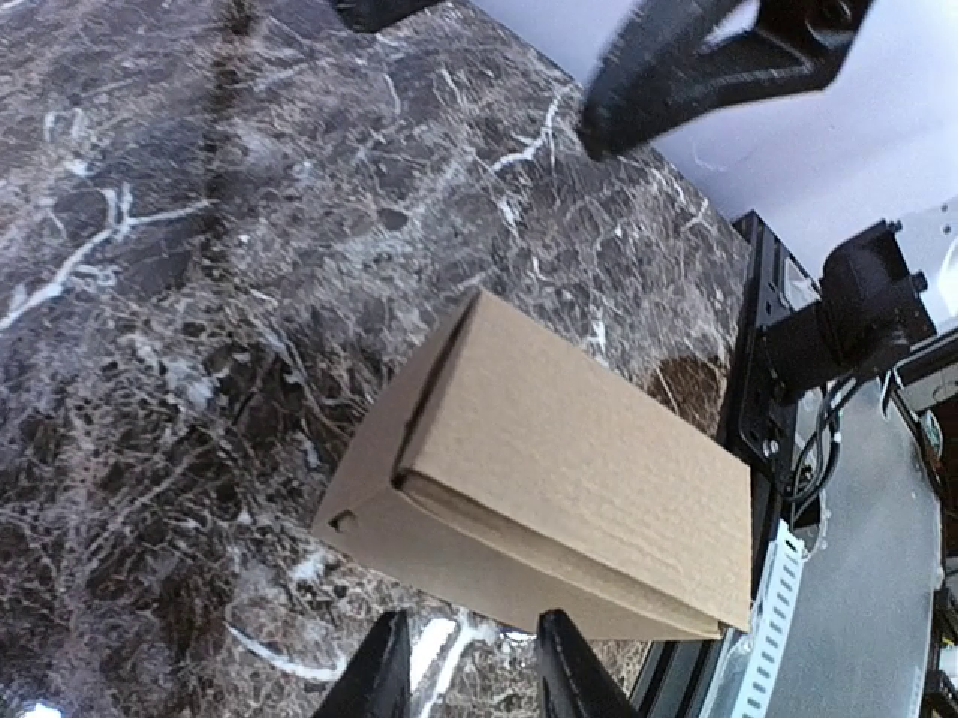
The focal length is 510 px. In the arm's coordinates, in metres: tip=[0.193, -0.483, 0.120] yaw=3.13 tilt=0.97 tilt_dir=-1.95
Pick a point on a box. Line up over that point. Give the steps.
Box: at (514, 482)
Where the gripper would land: (350, 615)
Error right in the image ≈ 0.005 m
Error up in the image ≈ 0.030 m
Image right, in the arm's axes = (cos(yaw), sin(yaw)) = (cos(3.13), sin(3.13)) = (-1.000, 0.012)
Image up, in the arm's axes = (-sin(yaw), cos(yaw)) = (-0.012, -1.000)
Move = error right · image right + error up · image up = 0.005 · (-1.000, 0.012) + 0.030 · (-0.012, -1.000) = (-0.005, -0.030) m
Goal = tip + move = (0.193, -0.483) + (-0.005, -0.030) = (0.188, -0.513) m
Length of the move = √((-0.005)² + (-0.030)²) = 0.030 m
Already lined up (within 0.02 m)? 0.030 ≥ 0.02, so no
